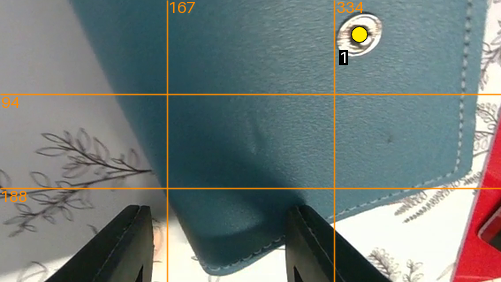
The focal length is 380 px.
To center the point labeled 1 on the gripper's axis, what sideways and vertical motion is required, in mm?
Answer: right: 28, then up: 48
